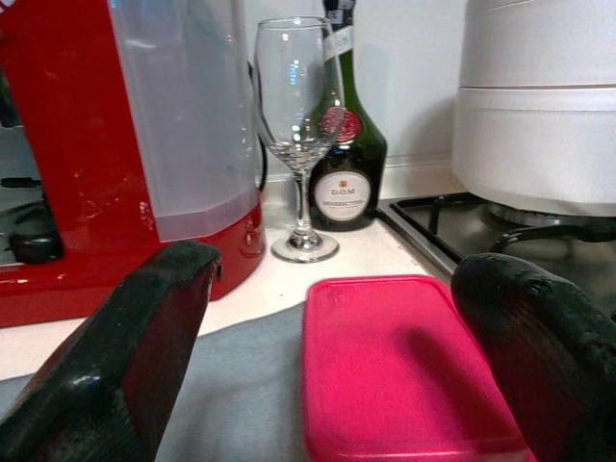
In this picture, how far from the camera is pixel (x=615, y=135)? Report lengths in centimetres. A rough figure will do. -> About 23 centimetres
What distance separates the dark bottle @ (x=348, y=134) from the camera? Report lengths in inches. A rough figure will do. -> About 13 inches
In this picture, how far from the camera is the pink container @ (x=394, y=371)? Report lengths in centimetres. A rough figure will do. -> About 11 centimetres
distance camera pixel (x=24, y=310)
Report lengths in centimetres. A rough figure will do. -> About 25 centimetres
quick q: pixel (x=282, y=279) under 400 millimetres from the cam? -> Yes
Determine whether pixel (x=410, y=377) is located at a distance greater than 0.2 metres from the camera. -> No
